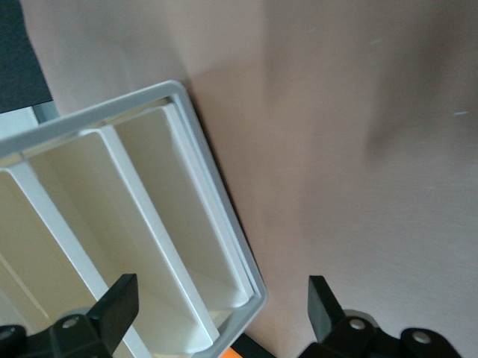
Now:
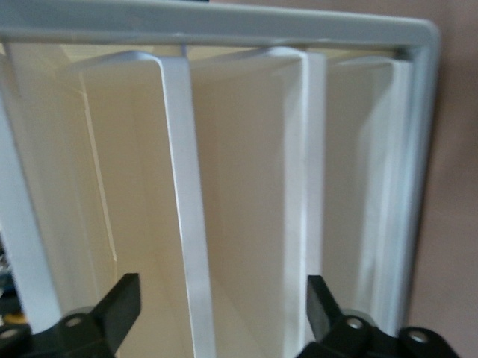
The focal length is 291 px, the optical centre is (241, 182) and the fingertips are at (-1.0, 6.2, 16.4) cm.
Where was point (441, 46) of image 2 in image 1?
[186, 89]
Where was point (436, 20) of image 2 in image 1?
[178, 77]
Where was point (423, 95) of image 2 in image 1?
[188, 118]
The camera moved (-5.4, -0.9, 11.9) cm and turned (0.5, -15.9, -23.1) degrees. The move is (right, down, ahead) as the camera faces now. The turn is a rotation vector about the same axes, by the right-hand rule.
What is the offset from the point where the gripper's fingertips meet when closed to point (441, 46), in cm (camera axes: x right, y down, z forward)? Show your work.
Match in image 1: (186, 89)
Lens distortion: small
Corrected for the turn = (186, 89) rotated by (-0.5, 15.9, 23.1) degrees = (306, 93)
Shift in x = 306 - 441 = -135 px
Pixels from centre = 306 - 241 = 65 px
Depth = (focal length * move right - pixels from centre * move ahead) / shift = (291 * (-5.4) - 65 * 11.9) / (-135) = (-1571.4 - 773.5) / (-135) = -2344.9 / (-135) = 17.4 cm
Right of the camera ≈ 12.2 cm
Down from the camera ≈ -8.2 cm
Offset = (right, down, depth) - fingertips = (12.2, -8.2, 17.4) - (-1.0, 6.2, 16.4) = (13.2, -14.4, 1.0) cm
Is that point where the fingertips would close? no
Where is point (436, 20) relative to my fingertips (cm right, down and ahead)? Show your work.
Match in image 1: (178, 77)
Lens distortion: small
Corrected for the turn = (178, 77) rotated by (-0.5, 15.9, 23.1) degrees = (303, 80)
Shift in x = 303 - 436 = -133 px
Pixels from centre = 303 - 241 = 62 px
Depth = (focal length * move right - pixels from centre * move ahead) / shift = (291 * (-5.4) - 62 * 11.9) / (-133) = (-1571.4 - 737.8) / (-133) = -2309.2 / (-133) = 17.4 cm
Right of the camera ≈ 11.8 cm
Down from the camera ≈ -9.8 cm
Offset = (right, down, depth) - fingertips = (11.8, -9.8, 17.4) - (-1.0, 6.2, 16.4) = (12.8, -16.0, 1.0) cm
Is that point where the fingertips would close? no
